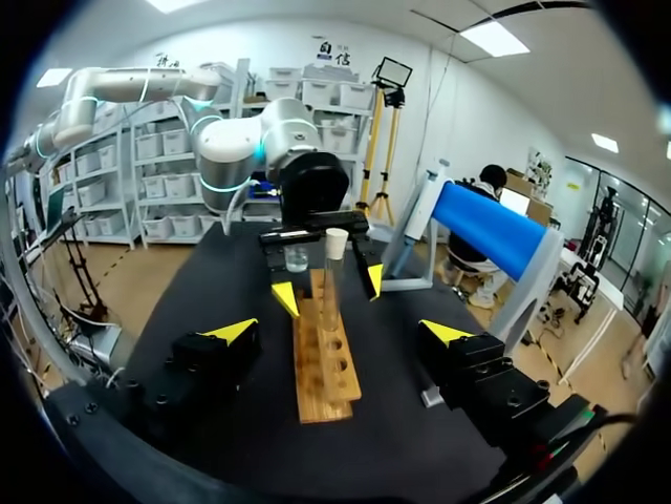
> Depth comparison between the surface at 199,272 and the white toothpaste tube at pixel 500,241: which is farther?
There isn't a white toothpaste tube in this view.
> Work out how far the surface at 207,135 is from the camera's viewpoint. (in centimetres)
About 26.5 cm.
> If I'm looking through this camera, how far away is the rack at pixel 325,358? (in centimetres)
About 22.7 cm.
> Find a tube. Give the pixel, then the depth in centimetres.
333,275, 22.9 cm
